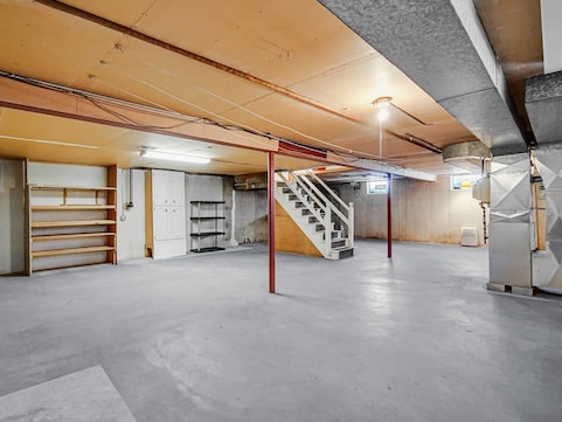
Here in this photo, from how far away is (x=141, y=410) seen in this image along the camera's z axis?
1694 mm

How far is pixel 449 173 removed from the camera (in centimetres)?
924

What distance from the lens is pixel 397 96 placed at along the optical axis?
9.34 ft

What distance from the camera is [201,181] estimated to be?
8372 millimetres

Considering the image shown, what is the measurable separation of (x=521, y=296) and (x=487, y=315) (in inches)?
45.8

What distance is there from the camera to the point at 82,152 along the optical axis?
15.9 ft

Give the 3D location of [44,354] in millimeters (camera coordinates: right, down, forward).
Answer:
(-1875, 1136, 2304)

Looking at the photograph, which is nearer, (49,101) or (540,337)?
(49,101)

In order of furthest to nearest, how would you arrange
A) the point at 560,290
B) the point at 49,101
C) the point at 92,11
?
the point at 560,290 → the point at 49,101 → the point at 92,11

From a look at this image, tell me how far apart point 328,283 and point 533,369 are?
2649mm

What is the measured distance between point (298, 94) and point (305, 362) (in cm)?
220

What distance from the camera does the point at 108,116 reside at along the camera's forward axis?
8.94 ft

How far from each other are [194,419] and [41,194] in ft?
19.1

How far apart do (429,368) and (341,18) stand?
7.48 ft

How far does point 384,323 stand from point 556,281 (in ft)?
8.79

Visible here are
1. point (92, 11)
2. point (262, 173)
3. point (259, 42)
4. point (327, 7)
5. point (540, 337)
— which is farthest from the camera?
point (262, 173)

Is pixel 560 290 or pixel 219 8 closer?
pixel 219 8

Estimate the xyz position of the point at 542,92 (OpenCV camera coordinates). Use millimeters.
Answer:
(1993, -908, 2481)

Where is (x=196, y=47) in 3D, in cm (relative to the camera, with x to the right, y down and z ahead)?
(-54, -104, 190)

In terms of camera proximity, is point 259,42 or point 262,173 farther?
point 262,173

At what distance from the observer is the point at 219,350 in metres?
2.44

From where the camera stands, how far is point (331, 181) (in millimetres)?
11376

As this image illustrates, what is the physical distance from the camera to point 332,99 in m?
2.88
